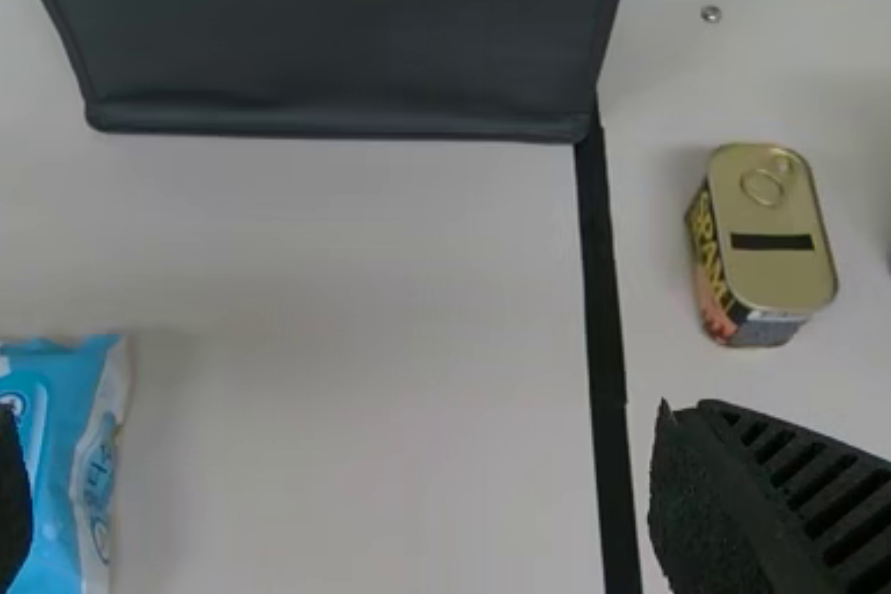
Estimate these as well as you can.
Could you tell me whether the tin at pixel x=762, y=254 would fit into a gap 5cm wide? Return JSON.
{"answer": false}
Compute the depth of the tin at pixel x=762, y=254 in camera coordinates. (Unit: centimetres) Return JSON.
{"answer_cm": 46.1}
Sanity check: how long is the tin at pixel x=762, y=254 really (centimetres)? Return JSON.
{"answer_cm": 10.9}
